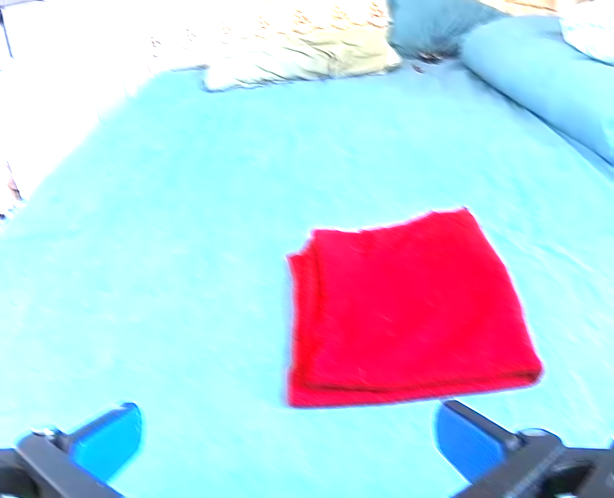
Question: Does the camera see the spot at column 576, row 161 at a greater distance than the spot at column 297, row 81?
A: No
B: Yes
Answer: A

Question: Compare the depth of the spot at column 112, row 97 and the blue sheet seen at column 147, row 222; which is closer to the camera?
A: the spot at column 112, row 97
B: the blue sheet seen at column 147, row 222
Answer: B

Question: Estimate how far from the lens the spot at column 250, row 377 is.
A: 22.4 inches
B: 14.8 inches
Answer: B

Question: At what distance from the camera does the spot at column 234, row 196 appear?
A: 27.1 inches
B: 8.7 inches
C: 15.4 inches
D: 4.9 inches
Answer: A

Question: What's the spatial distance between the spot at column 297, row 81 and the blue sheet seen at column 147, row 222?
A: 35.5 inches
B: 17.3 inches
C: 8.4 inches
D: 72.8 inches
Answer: A

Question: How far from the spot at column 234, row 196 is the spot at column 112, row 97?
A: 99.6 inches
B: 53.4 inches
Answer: B

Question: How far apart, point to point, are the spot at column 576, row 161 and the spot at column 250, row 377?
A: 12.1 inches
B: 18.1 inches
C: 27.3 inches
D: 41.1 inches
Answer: C

